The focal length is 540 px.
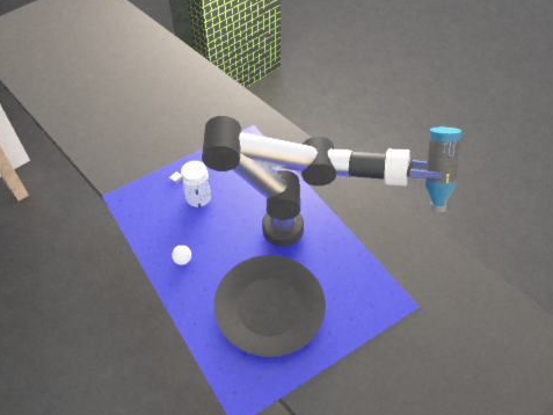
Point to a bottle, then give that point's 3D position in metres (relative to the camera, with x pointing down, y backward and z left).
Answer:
(443,165), at (-0.082, -1.060, -0.320)

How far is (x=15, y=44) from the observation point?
5.595ft

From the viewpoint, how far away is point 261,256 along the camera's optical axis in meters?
1.190

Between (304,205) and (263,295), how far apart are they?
25.8cm

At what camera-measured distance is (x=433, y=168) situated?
1.073 metres

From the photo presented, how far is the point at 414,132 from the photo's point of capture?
2.575m

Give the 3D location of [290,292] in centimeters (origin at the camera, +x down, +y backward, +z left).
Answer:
(18.0, -115.7, -2.9)

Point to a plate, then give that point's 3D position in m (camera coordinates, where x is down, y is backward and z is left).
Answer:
[269,305], at (0.204, -1.139, 0.015)

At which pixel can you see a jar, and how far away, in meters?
[196,183], 1.229 meters

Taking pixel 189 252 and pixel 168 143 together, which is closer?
pixel 189 252

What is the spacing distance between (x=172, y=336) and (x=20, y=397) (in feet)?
1.792

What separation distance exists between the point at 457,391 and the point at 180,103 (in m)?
1.006

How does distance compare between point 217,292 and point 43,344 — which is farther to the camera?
point 43,344

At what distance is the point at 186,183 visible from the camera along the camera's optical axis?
1232 millimetres

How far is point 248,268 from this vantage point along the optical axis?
1.180 meters

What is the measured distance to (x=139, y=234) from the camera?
1.252m

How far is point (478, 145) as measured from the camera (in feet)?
8.277

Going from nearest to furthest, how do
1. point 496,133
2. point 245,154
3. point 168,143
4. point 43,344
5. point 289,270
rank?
1. point 245,154
2. point 289,270
3. point 168,143
4. point 43,344
5. point 496,133

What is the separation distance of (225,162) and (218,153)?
2.8 cm

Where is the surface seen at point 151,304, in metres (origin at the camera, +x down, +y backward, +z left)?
(0.366, -2.039, 0.474)
